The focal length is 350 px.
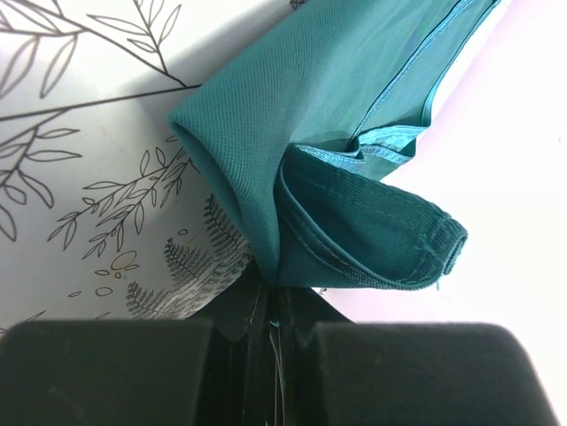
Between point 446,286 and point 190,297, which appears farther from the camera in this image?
point 446,286

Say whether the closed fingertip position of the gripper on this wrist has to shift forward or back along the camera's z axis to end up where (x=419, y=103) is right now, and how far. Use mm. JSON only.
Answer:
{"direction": "forward", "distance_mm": 154}

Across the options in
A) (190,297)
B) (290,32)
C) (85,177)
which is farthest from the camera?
(190,297)

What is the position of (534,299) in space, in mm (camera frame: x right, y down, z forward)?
(402, 129, 534)

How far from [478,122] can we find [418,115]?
25.4cm

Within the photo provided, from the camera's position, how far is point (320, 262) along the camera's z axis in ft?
0.372

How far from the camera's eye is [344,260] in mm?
108

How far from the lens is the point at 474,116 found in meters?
0.507

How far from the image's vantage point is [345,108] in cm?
16.1

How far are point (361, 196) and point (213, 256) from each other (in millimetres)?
69

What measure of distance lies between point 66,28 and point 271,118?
0.182ft

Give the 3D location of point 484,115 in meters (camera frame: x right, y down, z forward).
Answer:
(0.302, -0.146, 0.500)

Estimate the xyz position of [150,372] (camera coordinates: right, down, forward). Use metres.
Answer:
(-0.011, 0.014, 0.031)

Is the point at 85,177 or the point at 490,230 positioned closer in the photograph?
the point at 85,177

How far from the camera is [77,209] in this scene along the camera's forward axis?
0.239ft

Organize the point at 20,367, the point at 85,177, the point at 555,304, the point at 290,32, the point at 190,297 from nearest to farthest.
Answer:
the point at 20,367 < the point at 85,177 < the point at 290,32 < the point at 190,297 < the point at 555,304

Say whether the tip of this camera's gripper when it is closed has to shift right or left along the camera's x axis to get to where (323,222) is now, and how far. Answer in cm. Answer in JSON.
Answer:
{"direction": "right", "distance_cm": 1.8}

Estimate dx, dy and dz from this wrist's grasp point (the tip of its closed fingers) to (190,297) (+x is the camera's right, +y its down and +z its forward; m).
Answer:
(-0.037, 0.019, 0.007)

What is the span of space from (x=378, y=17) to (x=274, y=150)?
0.064m

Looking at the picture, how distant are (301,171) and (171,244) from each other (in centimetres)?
5.2

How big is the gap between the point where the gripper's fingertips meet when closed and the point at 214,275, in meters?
0.033

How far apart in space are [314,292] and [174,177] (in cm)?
4.9

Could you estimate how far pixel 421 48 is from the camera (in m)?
0.196

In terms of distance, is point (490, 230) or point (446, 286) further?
point (446, 286)

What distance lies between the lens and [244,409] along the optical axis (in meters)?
0.063

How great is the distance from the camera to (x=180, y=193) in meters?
0.100

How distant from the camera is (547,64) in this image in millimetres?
452
